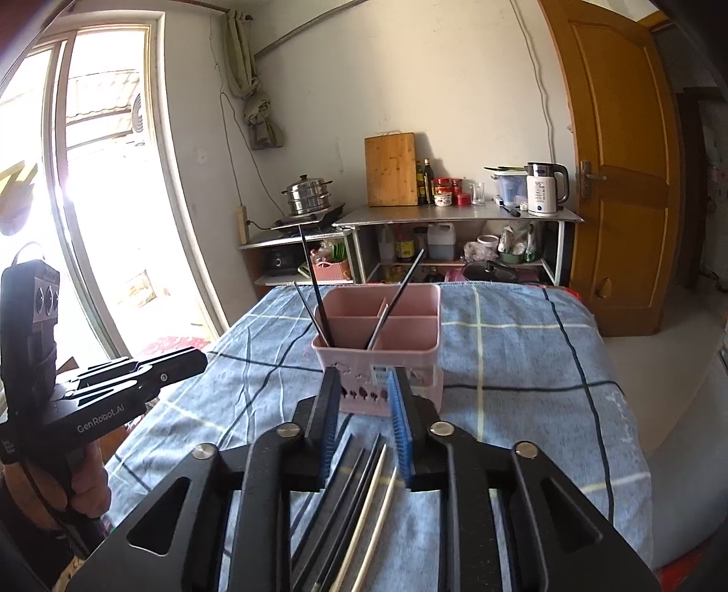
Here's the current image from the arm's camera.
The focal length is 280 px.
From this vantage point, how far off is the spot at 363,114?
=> 142.0 cm
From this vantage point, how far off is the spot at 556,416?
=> 26.7 cm
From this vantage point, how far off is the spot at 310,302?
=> 66.7 cm
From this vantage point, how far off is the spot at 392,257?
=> 166.7 cm
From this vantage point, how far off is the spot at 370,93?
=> 133.2 cm
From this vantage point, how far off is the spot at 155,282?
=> 323.1 cm
